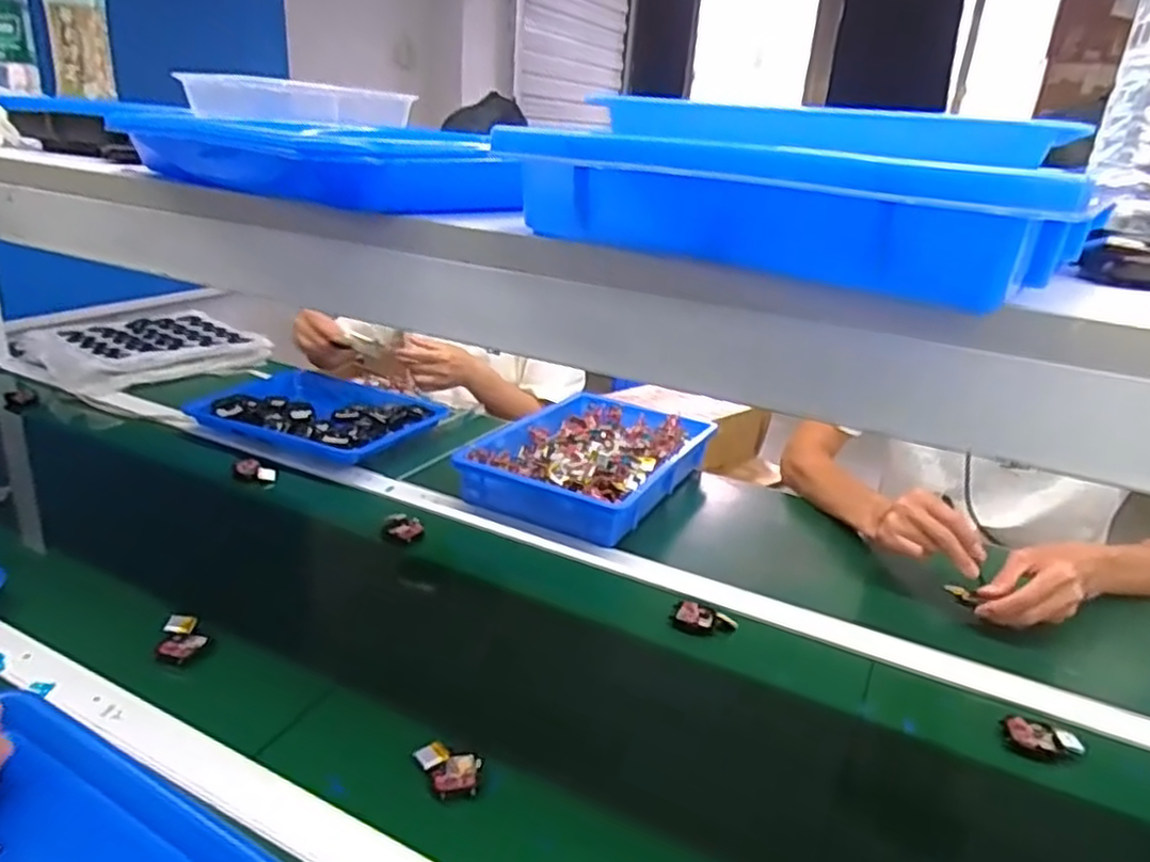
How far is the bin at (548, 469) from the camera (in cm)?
107.8
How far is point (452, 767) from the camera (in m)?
0.569
